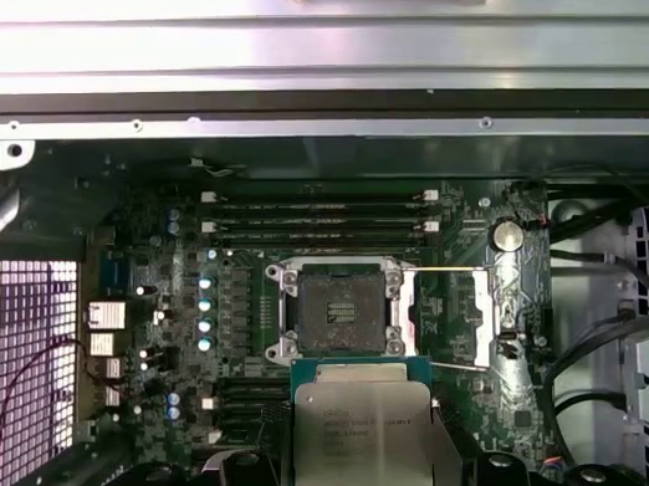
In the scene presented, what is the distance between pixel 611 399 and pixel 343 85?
11.42 inches

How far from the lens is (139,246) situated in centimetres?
34.4

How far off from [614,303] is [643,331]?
0.093 m

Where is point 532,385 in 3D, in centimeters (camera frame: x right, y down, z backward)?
(14.1, 9.7, -33.2)

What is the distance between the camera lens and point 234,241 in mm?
339

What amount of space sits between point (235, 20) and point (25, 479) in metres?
0.321

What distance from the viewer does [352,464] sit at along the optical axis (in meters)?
0.152

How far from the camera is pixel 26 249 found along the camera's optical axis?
25.4 cm

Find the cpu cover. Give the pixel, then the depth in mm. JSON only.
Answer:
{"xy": [481, 301], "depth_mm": 333}

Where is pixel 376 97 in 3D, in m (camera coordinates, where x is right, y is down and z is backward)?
(0.020, -0.057, -0.191)

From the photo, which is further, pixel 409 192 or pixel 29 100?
pixel 409 192

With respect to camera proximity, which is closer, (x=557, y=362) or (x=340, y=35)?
(x=557, y=362)

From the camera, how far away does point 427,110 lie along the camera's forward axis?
7.50 inches

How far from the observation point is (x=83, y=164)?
257mm

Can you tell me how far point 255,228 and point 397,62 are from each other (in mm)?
161

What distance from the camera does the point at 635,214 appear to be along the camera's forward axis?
0.337 meters

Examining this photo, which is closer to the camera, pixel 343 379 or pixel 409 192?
pixel 343 379

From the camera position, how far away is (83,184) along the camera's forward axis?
0.261 metres
